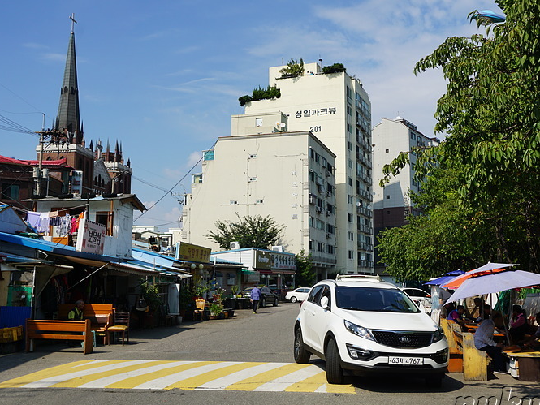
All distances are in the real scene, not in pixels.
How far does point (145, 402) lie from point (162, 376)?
2.34m

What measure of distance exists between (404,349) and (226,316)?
22.7 metres

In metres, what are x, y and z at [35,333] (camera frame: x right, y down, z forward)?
(-6.09, 3.41, 14.74)

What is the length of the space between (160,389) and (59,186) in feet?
251

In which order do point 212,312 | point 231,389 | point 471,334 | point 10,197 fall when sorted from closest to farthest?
point 231,389 → point 471,334 → point 212,312 → point 10,197

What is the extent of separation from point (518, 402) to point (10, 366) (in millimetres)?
9983

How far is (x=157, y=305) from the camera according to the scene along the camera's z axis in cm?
2393

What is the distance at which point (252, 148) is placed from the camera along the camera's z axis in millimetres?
71471

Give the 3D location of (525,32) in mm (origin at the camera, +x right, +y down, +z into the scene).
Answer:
(3359, -2229, 7406)

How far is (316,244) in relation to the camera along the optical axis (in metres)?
71.9

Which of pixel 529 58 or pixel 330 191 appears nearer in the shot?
pixel 529 58

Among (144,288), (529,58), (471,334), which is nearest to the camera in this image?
(529,58)

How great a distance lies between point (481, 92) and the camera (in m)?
10.2

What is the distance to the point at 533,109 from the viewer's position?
7781mm

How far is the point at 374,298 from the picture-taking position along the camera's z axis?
10.6 meters

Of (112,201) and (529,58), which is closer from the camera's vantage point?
(529,58)

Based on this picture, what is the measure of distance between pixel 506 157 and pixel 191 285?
85.4 ft

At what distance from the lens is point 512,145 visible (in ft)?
27.0

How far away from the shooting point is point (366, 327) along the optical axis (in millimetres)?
9116

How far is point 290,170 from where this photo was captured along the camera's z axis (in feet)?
229

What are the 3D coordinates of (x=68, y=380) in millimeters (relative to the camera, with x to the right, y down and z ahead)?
(-3568, 3151, 10061)

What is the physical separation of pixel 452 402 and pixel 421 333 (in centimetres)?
117

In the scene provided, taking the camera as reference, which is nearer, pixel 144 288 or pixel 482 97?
pixel 482 97
